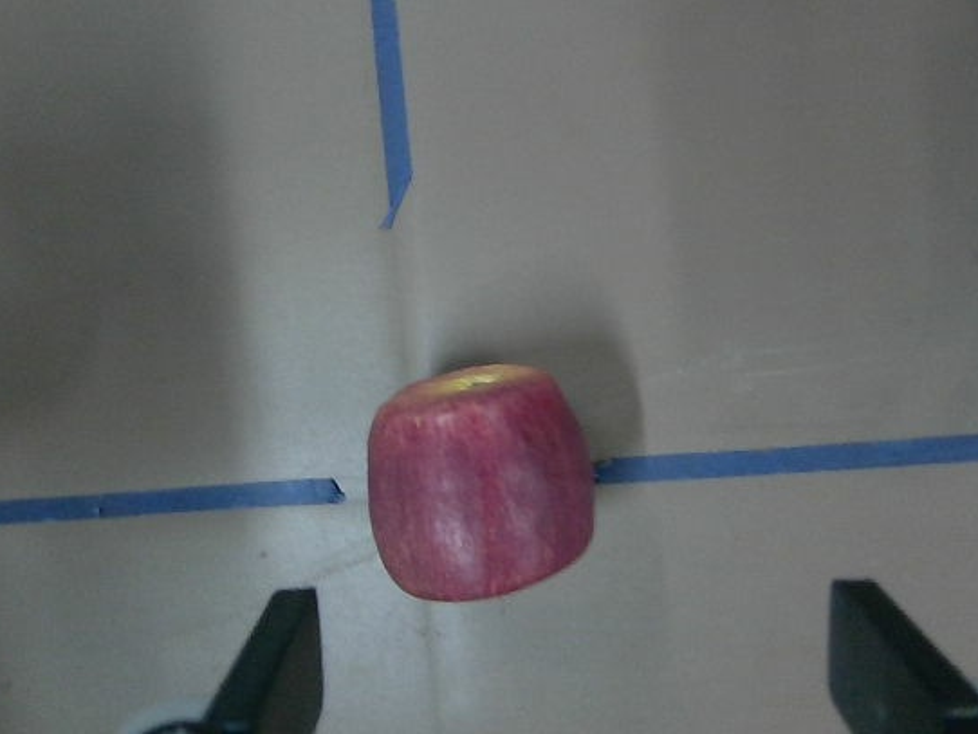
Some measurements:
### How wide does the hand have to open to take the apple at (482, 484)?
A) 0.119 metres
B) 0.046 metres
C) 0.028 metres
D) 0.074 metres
D

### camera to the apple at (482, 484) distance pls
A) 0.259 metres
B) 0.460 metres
A

